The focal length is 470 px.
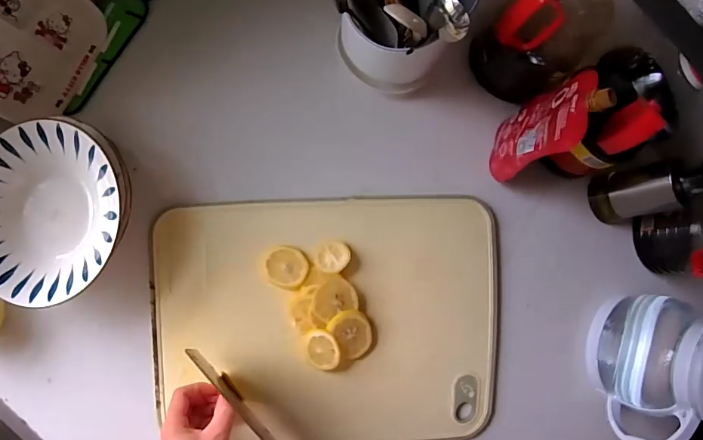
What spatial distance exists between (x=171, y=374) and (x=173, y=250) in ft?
0.455

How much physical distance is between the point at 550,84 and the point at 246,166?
14.41 inches

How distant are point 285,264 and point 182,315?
0.411ft

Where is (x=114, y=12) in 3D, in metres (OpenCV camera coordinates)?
(-0.275, -0.278, 0.494)

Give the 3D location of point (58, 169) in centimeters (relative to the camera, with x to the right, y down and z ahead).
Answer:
(-31.4, -6.6, 43.7)

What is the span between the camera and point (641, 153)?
47.1cm

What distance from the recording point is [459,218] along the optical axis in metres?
0.526

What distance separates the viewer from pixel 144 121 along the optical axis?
497 mm

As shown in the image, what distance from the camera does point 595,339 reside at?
52.8cm

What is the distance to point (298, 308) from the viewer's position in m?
0.482

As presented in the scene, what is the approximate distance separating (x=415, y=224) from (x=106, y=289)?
1.173 feet

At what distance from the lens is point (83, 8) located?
46.8 centimetres

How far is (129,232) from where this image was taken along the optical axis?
477mm

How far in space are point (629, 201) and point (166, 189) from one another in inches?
22.03

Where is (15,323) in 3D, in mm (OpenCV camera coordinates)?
(-407, 120, 450)

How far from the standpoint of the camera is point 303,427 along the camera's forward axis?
1.576ft

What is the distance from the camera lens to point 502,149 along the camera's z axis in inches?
20.49
